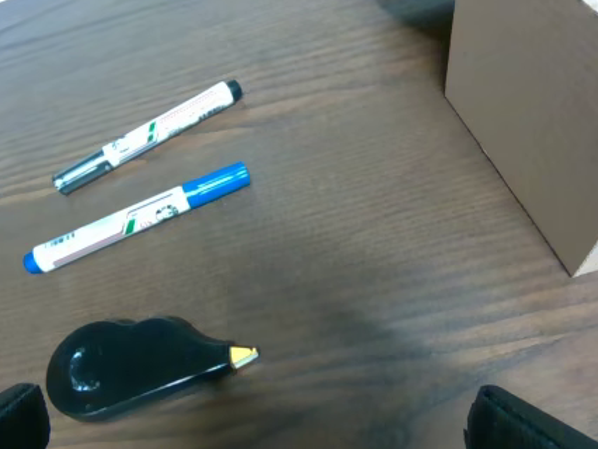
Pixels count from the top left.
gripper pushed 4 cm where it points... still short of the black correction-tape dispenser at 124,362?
yes
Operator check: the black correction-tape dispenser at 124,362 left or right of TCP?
left
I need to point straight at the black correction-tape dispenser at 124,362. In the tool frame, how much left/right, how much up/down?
left 5.7 cm, down 6.4 cm
